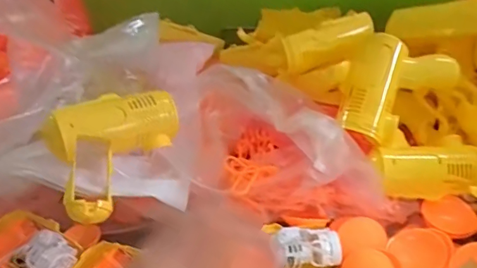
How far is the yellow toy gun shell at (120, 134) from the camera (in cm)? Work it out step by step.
Opposite edges: (48, 148), (176, 107)
Actual span ≈ 13.8 cm
Span in the image = √((176 − 48)² + (148 − 107)²) = 134 px
Focal length ≈ 450 px
Depth = focal length × actual span ÷ span in the image = 450 × 13.8 ÷ 134 = 46.3 cm
